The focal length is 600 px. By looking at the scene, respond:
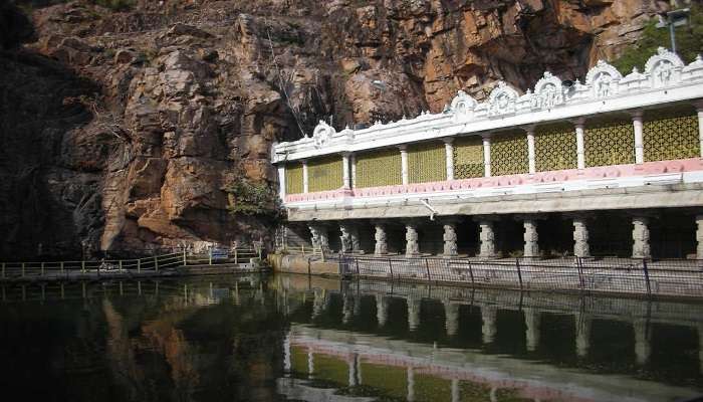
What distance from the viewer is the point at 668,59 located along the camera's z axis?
2064cm

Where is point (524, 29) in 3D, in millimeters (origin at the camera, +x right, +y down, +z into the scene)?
(10969, -10842, 37844)

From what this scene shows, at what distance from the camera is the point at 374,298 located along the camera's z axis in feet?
71.0

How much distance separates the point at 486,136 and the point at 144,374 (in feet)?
59.8

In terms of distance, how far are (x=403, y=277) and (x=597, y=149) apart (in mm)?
9276

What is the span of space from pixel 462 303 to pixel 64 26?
38.9 meters

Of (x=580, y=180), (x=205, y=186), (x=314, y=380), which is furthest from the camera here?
(x=205, y=186)

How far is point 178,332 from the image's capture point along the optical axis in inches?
661

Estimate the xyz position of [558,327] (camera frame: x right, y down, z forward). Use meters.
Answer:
(5.41, 3.29, 15.59)

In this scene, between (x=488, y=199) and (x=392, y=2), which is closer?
(x=488, y=199)

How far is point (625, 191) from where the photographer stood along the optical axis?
69.5 feet

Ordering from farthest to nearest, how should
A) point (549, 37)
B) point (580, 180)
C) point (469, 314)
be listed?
point (549, 37) → point (580, 180) → point (469, 314)

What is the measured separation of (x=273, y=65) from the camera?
38625 mm

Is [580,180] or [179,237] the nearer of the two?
[580,180]

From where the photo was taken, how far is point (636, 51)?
105ft

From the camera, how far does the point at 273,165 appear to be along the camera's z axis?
117ft

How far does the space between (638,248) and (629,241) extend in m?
3.98

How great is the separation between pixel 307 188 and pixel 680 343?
23.3m

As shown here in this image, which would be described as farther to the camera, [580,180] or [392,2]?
[392,2]

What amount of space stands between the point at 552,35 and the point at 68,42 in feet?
104

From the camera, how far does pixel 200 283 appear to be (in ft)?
94.2

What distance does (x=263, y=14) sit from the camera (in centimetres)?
4447

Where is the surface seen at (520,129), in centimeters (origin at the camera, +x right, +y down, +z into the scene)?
(707, -300, 2495)
